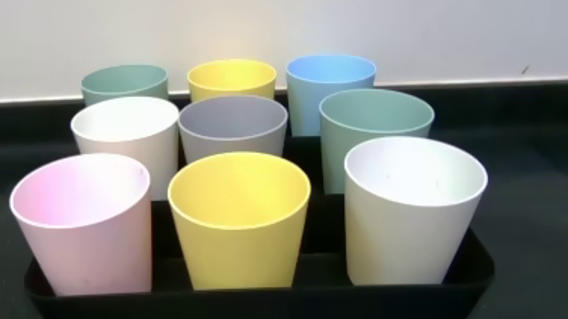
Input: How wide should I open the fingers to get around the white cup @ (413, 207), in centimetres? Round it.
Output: around 6 cm
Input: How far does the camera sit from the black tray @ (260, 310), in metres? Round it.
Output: around 0.26 m
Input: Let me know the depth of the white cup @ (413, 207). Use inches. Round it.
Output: around 9 in
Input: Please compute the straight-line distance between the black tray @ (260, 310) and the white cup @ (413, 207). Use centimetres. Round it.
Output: around 9 cm
